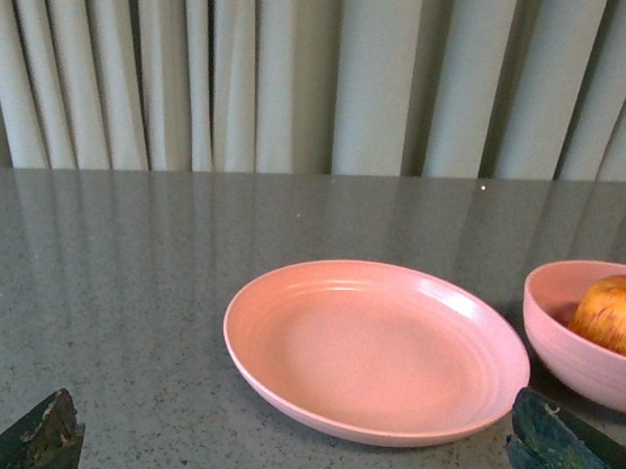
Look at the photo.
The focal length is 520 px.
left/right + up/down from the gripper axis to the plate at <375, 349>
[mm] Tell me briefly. You'd move 88 millimetres to the right and 150 millimetres down.
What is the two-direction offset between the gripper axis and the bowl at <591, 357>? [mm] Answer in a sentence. Move the gripper 185 millimetres to the right and 105 millimetres down.
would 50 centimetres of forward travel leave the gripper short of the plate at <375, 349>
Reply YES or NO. NO.
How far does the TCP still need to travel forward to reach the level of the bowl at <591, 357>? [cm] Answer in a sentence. Moving straight along its axis, the tool tip reaches the level of the bowl at <591, 357> after 14.8 centimetres.
